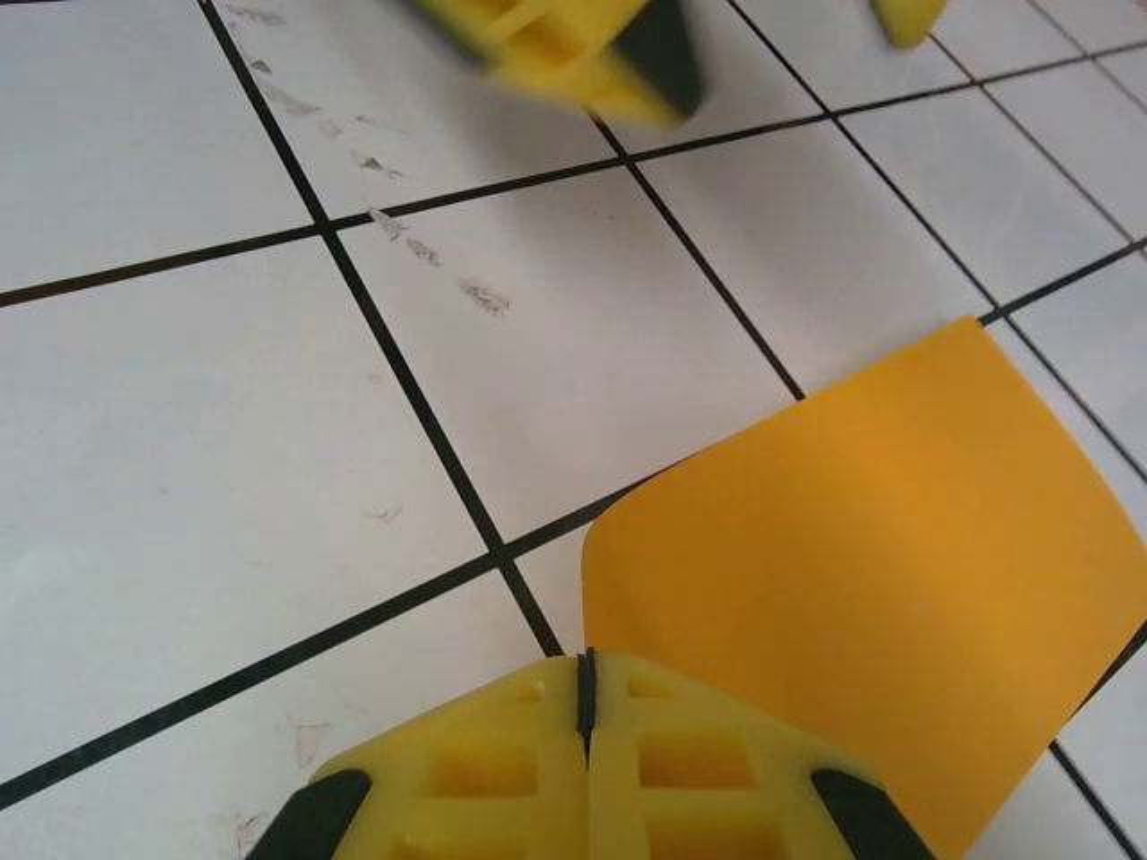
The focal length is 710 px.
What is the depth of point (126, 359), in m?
0.15
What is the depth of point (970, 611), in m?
0.18
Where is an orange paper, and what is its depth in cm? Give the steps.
Pixel: (898, 565)
Edges: (728, 441), (1074, 709)
Span in the image = √((1074 - 728)² + (709 - 441)²) = 438 px
Actual span ≈ 10.8 cm
Distance from the camera = focal length × actual span / span in the image = 710 × 10.8 / 438 = 17.5 cm
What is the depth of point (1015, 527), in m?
0.20
